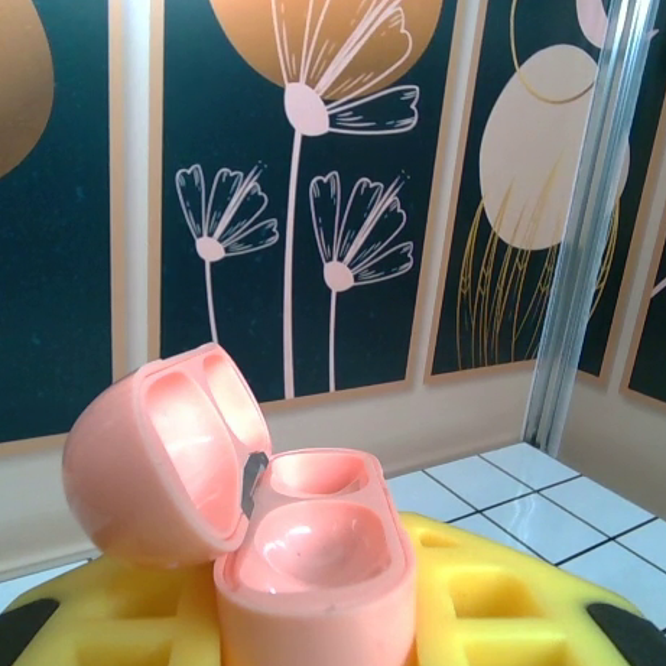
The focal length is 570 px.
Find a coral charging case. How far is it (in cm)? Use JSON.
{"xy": [175, 478], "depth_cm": 6.1}
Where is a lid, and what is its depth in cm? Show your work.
Pixel: (168, 450)
Edges: (126, 379), (214, 556)
Size in pixels = sqrt((214 - 126)**2 + (556 - 379)**2) = 198 px
True size ~ 2.2 cm
Depth = focal length * true size / size in pixels = 570 * 2.2 / 198 = 6.3 cm
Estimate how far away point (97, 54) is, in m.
0.437
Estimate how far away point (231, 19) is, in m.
0.480
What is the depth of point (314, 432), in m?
0.659
